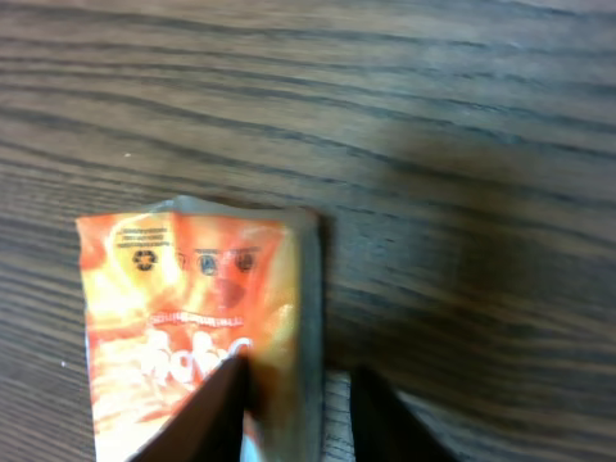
Is the small orange foil snack packet seen at (196,320) at less than 5 cm from the camera?
no
how far away is the surface at (111,36) from the camera in this shot
In cm, please.
11.2 cm, roughly.
Give me the depth of the surface at (543,107). In cm, please.
It's roughly 8.6 cm from the lens.
Report the depth value at the surface at (258,25). In cm, please.
10.1 cm or so.
